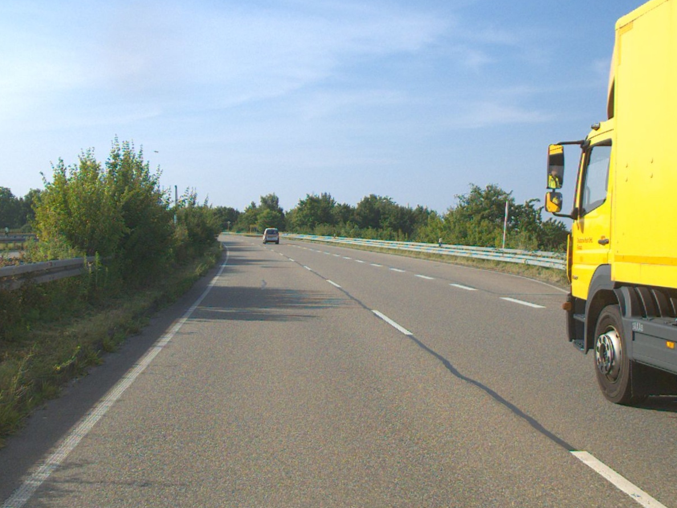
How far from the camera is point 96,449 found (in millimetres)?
6417

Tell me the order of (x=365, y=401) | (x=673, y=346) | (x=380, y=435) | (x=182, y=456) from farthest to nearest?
(x=365, y=401) → (x=673, y=346) → (x=380, y=435) → (x=182, y=456)

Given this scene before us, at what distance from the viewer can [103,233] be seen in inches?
683

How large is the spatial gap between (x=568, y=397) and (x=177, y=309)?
1056 centimetres

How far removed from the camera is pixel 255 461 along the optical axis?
6.08m

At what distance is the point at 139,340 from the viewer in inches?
508

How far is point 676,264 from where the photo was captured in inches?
279

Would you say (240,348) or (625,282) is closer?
(625,282)

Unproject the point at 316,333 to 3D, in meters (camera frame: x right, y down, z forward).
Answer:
(-0.34, 1.15, 14.05)

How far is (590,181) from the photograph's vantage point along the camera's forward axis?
8841 mm

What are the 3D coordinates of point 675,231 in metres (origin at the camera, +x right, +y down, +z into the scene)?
(2.56, -0.16, 7.12)

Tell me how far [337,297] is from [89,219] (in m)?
6.48

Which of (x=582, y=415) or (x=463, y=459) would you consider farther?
(x=582, y=415)

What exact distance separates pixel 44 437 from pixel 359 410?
2620 millimetres

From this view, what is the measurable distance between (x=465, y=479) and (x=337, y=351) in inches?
245

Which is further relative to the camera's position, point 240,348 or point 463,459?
point 240,348

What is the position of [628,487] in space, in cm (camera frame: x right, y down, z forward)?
(172, 133, 562)

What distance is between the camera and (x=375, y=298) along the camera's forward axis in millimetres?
21264

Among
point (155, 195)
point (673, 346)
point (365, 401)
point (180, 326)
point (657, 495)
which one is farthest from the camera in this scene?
point (155, 195)

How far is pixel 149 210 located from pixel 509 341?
11254 mm

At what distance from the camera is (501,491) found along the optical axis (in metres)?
5.58

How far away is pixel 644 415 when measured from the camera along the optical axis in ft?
25.4

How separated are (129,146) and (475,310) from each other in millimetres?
9696
